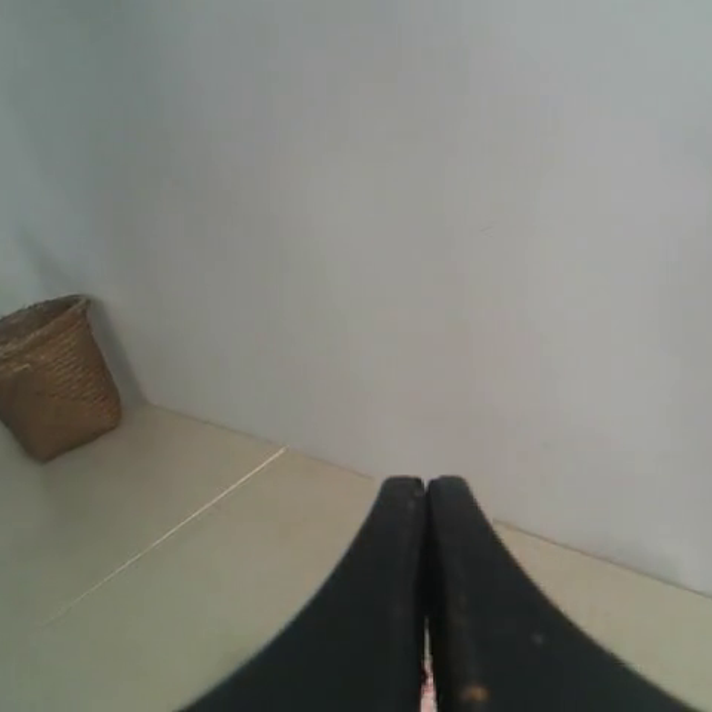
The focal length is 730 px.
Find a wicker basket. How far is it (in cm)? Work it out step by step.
Pixel: (40, 376)
Endpoints: (9, 315), (69, 449)
Apparent span = √((69 - 9)² + (449 - 315)²) = 147 px
Physical span ≈ 20.7 cm
Distance = focal length · physical span / apparent span = 730 · 20.7 / 147 = 102.8 cm
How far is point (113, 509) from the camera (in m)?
0.93
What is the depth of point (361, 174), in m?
0.64
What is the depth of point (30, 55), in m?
0.83
